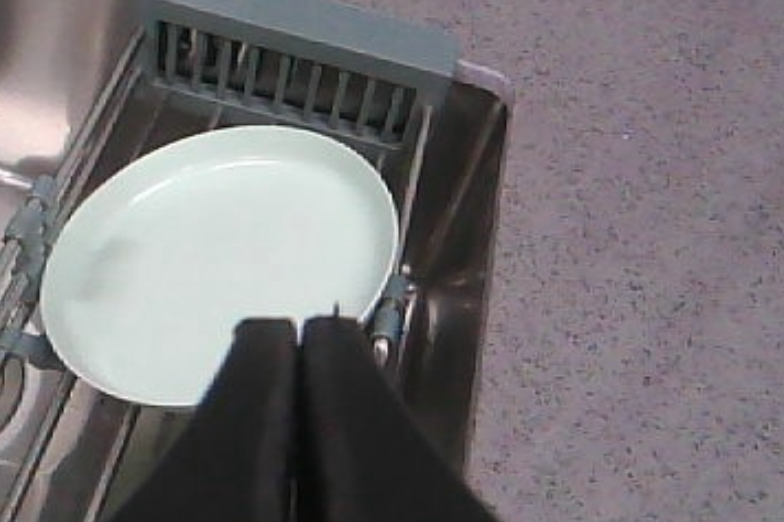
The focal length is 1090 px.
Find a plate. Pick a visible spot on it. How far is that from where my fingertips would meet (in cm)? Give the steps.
Where the fingertips would meet: pixel (304, 398), depth ≈ 12.0 cm
Plate: pixel (227, 225), depth ≈ 58.3 cm
Ahead = object depth - fingertip depth = 58.3 - 12.0 = 46.3 cm
Right of the fingertips ≈ -4.1 cm
Down from the fingertips ≈ 2.3 cm
Total distance = sqrt(ahead^2 + right^2 + down^2) = sqrt(46.3^2 + (-4.1)^2 + 2.3^2) = 46.5 cm
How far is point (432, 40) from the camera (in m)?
0.627
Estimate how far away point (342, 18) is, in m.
0.631
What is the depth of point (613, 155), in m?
0.586
